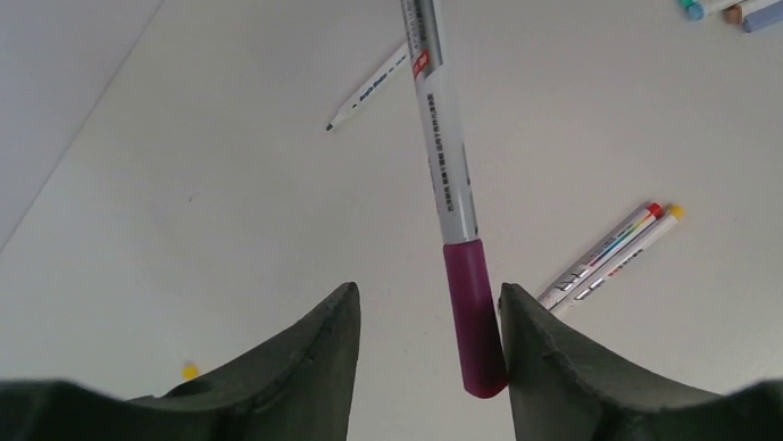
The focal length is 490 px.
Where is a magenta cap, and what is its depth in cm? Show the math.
Position in the image: (474, 313)
Opposite edges: (464, 243), (487, 397)
Size in the image = sqrt((487 - 464)^2 + (397 - 243)^2) = 156 px
Real size ≈ 4.3 cm
Depth = focal length * real size / size in the image = 490 * 4.3 / 156 = 13.5 cm
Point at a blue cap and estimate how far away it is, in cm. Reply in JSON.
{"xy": [782, 10], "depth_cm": 33.0}
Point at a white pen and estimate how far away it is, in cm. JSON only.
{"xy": [398, 59], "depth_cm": 42.1}
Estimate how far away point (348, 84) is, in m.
0.436
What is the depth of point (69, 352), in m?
0.513
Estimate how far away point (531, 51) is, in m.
0.388
